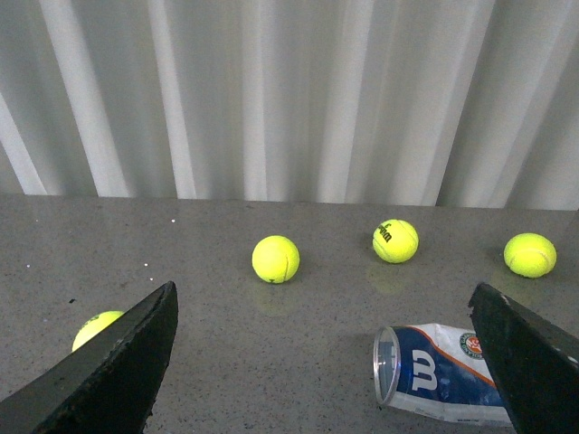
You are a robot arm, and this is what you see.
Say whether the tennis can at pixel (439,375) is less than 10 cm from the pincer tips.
no
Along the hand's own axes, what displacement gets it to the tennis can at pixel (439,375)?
right by 13.0 cm, down by 21.8 cm, forward by 13.8 cm
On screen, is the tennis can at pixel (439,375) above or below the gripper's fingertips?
below
